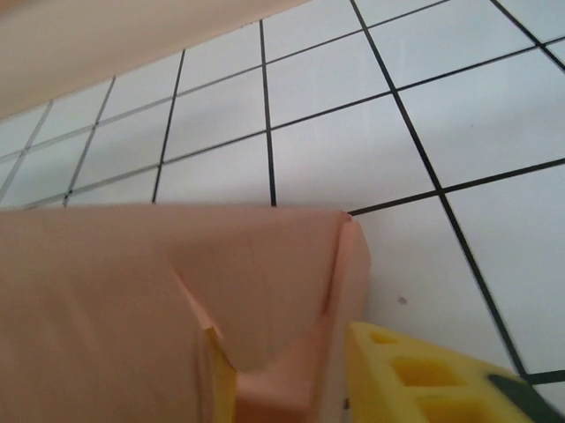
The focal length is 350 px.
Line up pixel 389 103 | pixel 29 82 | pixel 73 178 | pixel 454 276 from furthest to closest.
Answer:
pixel 29 82, pixel 73 178, pixel 389 103, pixel 454 276

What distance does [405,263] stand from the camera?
0.181m

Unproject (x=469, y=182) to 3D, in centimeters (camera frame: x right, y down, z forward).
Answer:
(10.6, -1.8, 19.6)

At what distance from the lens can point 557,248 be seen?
16.2 centimetres

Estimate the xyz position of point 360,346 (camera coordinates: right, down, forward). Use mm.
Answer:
(17, 29, 75)

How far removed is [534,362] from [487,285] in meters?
0.036

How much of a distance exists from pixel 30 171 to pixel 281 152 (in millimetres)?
293

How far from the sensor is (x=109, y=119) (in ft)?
1.253

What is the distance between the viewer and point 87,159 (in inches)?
13.69

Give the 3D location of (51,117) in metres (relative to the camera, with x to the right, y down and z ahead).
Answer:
(-0.290, -0.123, 0.434)

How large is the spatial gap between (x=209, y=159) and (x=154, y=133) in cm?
8.7

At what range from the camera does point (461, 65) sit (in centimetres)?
25.2

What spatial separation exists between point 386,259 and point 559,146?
115 millimetres

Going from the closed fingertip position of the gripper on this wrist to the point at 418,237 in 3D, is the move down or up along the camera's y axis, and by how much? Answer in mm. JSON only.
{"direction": "up", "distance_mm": 22}

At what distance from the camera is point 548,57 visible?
9.04 inches

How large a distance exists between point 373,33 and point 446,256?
0.229 meters

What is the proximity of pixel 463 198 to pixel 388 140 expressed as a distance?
0.065m

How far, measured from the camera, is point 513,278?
161 mm

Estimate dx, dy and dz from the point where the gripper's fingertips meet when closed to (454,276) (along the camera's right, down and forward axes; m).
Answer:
(0.082, -0.004, 0.077)

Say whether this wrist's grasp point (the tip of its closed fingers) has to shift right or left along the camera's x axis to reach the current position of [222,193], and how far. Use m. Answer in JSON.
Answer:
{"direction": "left", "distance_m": 0.046}

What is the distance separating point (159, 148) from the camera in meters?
0.316

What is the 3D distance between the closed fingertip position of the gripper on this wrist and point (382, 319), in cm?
9.1

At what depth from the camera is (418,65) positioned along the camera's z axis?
267mm

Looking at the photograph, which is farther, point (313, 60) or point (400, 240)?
point (313, 60)

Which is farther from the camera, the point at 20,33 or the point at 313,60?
the point at 20,33

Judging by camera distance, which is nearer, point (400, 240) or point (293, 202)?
point (400, 240)

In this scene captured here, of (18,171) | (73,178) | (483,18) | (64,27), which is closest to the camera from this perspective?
(483,18)
